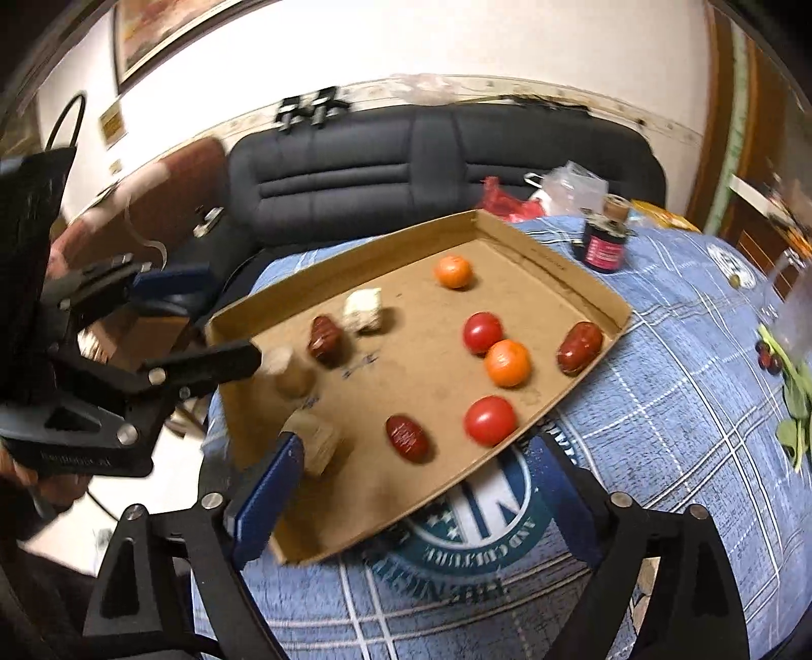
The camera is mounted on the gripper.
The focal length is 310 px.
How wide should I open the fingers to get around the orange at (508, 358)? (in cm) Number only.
3.1
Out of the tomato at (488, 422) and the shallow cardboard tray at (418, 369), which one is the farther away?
shallow cardboard tray
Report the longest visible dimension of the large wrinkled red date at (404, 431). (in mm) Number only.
32
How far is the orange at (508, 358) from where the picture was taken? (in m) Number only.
0.201
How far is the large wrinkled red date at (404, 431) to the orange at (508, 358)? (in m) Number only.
0.083
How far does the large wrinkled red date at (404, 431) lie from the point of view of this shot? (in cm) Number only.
17.8
